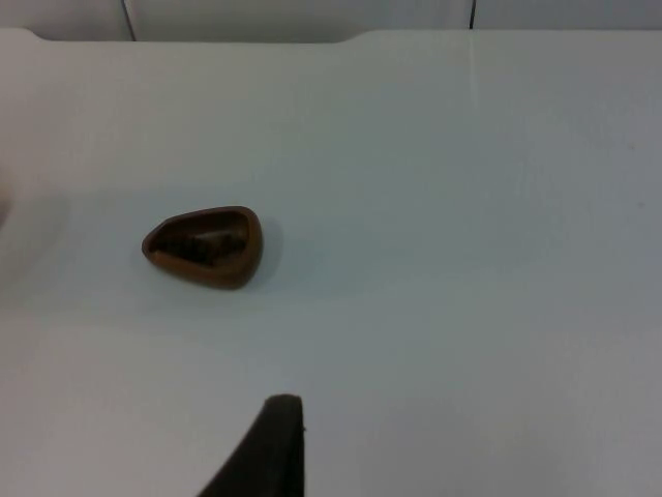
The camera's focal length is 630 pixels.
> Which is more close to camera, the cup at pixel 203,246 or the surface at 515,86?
the cup at pixel 203,246
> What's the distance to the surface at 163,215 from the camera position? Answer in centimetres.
roughly 54.7 centimetres
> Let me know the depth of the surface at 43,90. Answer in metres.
roughly 0.678 metres
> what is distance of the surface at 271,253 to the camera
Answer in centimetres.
roughly 51.3 centimetres
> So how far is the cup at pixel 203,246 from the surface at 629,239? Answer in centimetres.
roughly 33.9 centimetres
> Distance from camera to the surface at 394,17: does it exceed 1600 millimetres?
nope
